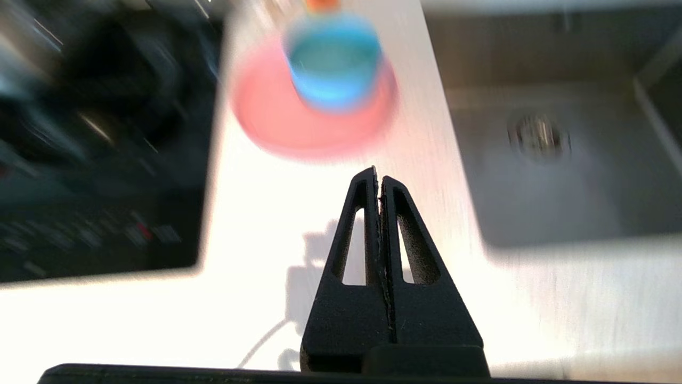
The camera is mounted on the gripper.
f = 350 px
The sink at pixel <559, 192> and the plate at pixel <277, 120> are 20.2 inches apart.
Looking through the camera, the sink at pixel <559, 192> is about 24.1 inches away.
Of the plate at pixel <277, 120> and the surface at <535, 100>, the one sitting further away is the surface at <535, 100>.
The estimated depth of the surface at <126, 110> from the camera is 16.5 inches.
